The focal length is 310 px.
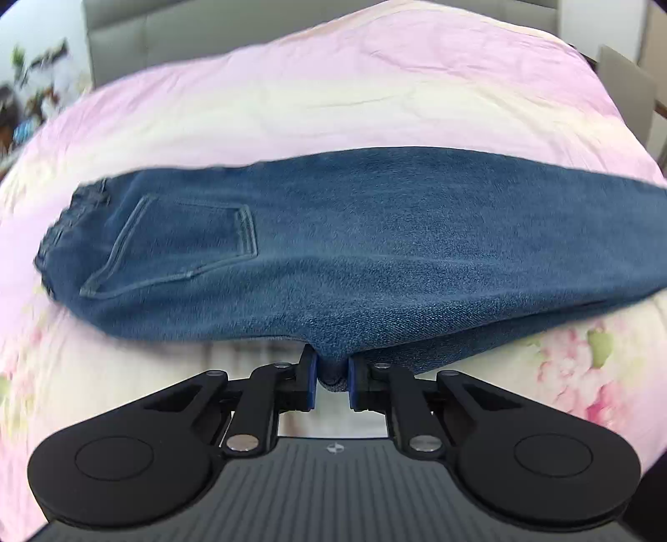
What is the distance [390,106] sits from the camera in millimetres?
435

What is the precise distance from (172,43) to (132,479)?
4.018ft

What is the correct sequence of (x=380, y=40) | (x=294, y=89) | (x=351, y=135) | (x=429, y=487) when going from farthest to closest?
(x=380, y=40) → (x=294, y=89) → (x=351, y=135) → (x=429, y=487)

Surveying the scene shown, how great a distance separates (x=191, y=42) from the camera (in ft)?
2.458

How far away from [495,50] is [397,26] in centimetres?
25.4

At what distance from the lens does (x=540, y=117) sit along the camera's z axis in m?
0.440

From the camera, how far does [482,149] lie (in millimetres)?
376

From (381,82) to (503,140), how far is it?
24.4 cm

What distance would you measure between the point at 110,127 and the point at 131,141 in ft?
0.491

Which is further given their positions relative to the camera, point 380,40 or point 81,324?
point 380,40

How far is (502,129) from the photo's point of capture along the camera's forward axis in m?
0.409

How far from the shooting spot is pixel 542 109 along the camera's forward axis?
1.504ft

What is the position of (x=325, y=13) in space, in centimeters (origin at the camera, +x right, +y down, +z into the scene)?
(-5.9, -80.0, 71.8)

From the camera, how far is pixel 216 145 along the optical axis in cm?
37.8

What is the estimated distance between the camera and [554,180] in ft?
0.996

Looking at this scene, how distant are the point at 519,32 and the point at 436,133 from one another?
2.380ft

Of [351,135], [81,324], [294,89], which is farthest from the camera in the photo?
[294,89]

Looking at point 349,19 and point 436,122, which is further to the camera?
point 349,19

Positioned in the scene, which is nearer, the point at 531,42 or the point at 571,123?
the point at 571,123

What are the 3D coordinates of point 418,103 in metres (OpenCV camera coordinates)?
(0.118, -0.276, 0.446)

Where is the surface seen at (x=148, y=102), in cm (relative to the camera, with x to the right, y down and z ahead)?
(-42.0, -36.7, 50.1)

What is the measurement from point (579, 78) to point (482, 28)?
311mm

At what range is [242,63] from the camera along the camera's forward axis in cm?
56.2
